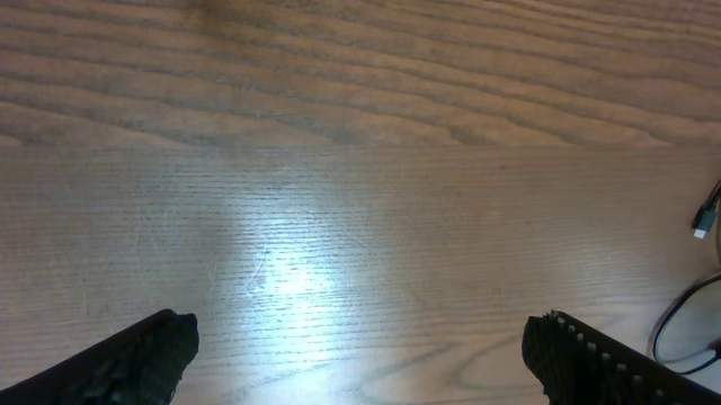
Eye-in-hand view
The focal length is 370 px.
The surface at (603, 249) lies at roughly 32.9 cm from the camera.
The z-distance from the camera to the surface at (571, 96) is 26.0 cm.
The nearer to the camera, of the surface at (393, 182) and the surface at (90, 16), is the surface at (90, 16).
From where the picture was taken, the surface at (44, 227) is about 20.5 cm away.
